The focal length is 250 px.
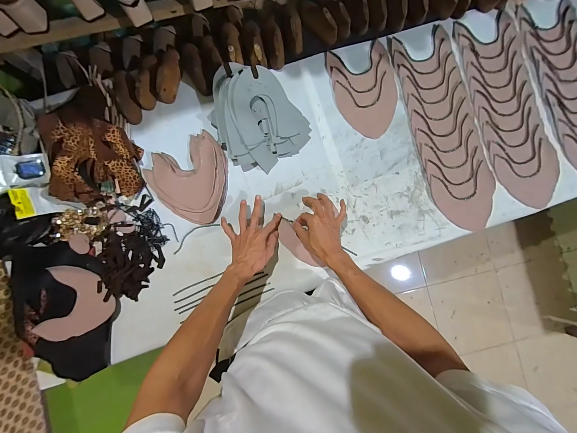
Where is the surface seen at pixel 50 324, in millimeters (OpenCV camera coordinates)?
(-554, 252, 587)

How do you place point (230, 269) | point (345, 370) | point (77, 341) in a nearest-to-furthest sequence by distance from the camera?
1. point (345, 370)
2. point (230, 269)
3. point (77, 341)

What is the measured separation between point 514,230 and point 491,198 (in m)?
1.064

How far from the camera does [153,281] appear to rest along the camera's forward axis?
626 millimetres

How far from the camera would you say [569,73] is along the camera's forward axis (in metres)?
0.681

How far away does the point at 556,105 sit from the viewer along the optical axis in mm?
673

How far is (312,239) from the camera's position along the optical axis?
54.5 centimetres

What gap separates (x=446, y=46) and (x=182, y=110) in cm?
73.2

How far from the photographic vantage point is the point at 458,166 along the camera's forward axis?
25.89 inches

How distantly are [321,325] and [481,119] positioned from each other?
69.6 cm

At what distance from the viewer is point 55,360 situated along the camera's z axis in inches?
22.73

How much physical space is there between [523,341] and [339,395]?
5.850ft

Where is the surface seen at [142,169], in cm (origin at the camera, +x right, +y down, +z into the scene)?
(-36.5, -11.8, 63.0)

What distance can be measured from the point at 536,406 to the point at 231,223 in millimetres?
588

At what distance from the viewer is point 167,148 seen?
64.9 centimetres

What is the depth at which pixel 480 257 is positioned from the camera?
145.3 cm

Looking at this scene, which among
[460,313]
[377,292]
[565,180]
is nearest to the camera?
[377,292]

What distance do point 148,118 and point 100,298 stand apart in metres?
0.460

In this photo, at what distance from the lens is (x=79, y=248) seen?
0.609m

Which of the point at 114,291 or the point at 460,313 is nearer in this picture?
the point at 114,291

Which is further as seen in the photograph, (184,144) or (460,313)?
(460,313)

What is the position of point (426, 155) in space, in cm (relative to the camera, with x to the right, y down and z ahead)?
(36.1, -16.0, 65.9)

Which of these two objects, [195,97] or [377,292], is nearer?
[377,292]
